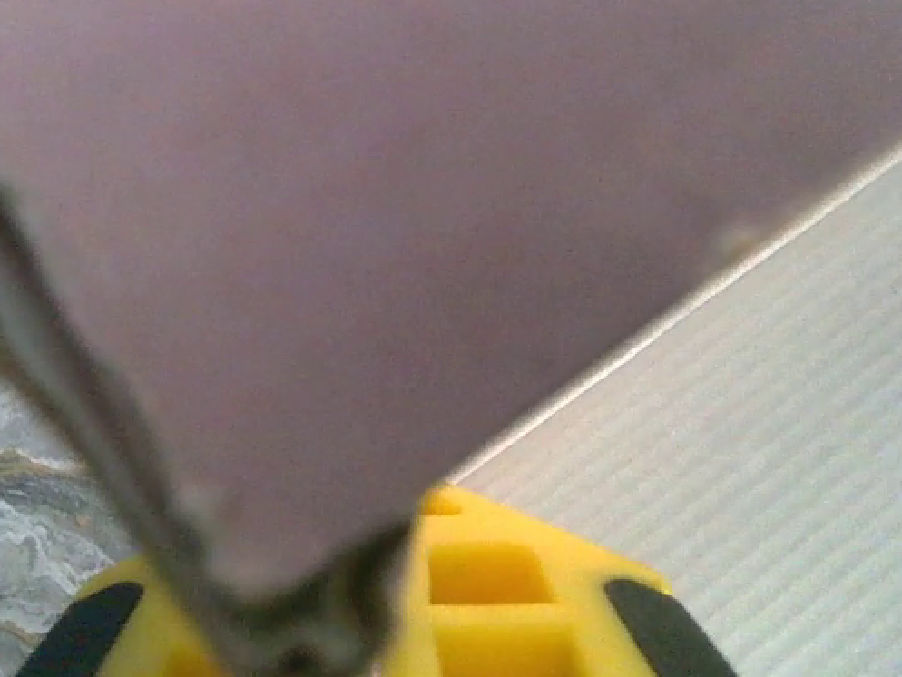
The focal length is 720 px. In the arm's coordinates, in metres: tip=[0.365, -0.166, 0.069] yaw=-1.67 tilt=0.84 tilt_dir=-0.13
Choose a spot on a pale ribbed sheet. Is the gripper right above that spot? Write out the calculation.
Pale ribbed sheet: at (788, 423)
Going straight down, the gripper lands at: (363, 518)
Gap right in the picture ≈ 0.089 m
Gap up in the picture ≈ 0.018 m
Picture right, in the arm's axes = (cos(yaw), sin(yaw)) = (cos(-1.67), sin(-1.67)) = (-0.099, -0.995)
Picture up, in the arm's axes = (-sin(yaw), cos(yaw)) = (0.995, -0.099)
Move = gap right × picture right + gap up × picture up = 0.089 × (-0.099, -0.995) + 0.018 × (0.995, -0.099) = (0.009, -0.090) m
Target = tip + move = (0.365, -0.166) + (0.009, -0.090) = (0.374, -0.256) m
Distance to move = √(0.009² + (-0.090)²) = 0.090 m
Lined up (within 0.02 m)? 0.090 ≥ 0.02, so no
